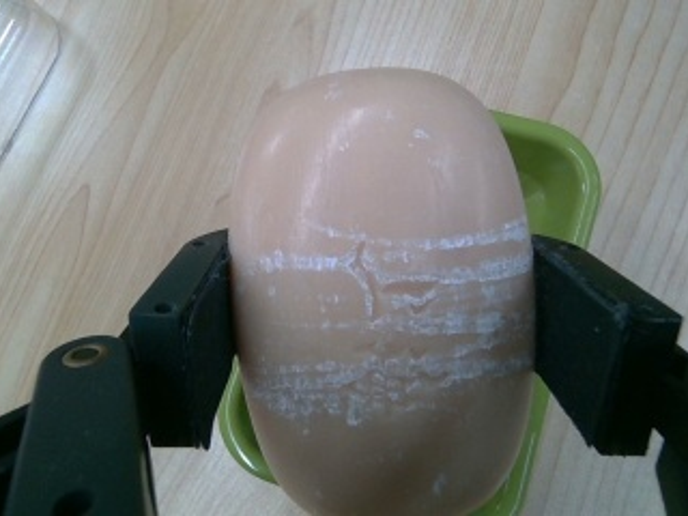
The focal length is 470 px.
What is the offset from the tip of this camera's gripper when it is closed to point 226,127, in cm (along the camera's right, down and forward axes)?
(-5.6, -5.7, 8.4)

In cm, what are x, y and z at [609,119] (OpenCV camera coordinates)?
(10.1, -5.3, 18.0)

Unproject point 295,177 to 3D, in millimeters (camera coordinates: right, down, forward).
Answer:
(-8, -13, 73)

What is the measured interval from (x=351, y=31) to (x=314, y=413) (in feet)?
0.569

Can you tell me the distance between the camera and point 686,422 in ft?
0.212

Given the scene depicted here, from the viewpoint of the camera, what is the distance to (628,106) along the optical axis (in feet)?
0.590

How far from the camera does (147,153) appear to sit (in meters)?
0.198

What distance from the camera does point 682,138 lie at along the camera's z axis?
17.6 centimetres

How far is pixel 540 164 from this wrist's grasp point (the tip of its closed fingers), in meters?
0.078

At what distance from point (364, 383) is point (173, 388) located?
0.029m

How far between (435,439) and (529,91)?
0.514ft

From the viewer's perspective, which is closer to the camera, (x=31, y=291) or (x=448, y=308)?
(x=448, y=308)

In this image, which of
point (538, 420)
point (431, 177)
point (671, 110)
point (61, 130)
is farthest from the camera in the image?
point (61, 130)

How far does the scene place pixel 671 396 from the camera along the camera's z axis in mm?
68

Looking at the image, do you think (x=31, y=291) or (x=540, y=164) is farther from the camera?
(x=31, y=291)

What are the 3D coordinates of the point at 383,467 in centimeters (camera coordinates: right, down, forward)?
(0.6, 3.4, 7.5)

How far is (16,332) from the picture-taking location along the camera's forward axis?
0.624 feet

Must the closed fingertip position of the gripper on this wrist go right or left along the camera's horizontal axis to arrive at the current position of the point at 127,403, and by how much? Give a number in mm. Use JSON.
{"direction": "left", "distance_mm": 34}

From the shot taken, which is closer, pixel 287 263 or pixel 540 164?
pixel 287 263

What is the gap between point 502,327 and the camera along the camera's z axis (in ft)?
0.249

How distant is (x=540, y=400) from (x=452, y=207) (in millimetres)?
78

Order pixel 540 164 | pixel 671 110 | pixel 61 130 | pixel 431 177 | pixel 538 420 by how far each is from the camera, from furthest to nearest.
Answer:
pixel 61 130 → pixel 671 110 → pixel 540 164 → pixel 538 420 → pixel 431 177

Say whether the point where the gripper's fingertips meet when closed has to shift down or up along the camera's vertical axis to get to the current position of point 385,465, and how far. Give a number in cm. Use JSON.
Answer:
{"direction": "down", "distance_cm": 3.1}

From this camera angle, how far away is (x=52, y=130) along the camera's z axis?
0.206 m

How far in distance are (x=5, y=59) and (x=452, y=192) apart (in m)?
0.243

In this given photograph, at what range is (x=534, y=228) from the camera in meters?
0.162
